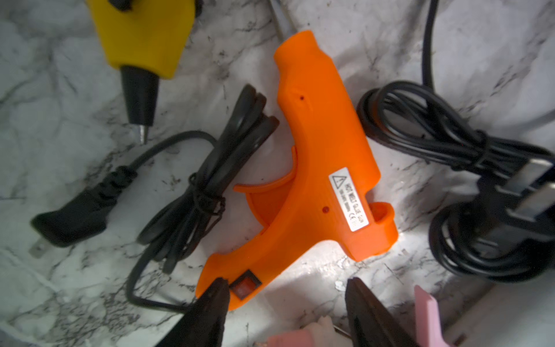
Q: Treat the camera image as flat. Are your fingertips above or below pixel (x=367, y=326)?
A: In the camera image, the fingertips are above pixel (x=367, y=326).
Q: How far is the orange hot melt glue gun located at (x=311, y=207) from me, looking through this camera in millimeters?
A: 80 mm.
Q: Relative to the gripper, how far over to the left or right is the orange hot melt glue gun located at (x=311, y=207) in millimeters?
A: Around 11 mm to the right.
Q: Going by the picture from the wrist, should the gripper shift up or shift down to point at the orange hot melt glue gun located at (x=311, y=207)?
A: Direction: up.
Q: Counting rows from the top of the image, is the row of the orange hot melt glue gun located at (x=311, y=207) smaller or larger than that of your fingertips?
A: The row number is smaller for the orange hot melt glue gun located at (x=311, y=207).
